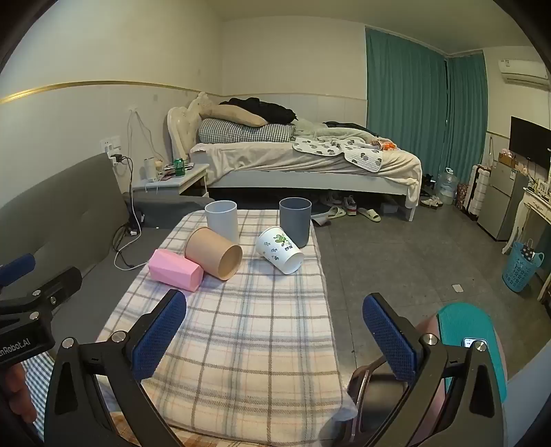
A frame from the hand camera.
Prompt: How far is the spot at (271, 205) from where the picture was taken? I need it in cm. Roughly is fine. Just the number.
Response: 192

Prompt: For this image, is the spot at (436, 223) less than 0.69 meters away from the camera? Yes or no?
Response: No.

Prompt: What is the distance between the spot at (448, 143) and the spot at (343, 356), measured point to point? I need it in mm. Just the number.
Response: 3755

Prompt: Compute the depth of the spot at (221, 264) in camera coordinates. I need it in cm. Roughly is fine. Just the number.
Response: 37

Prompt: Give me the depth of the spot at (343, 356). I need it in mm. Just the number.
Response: 711

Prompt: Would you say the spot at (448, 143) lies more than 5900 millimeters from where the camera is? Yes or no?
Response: No.

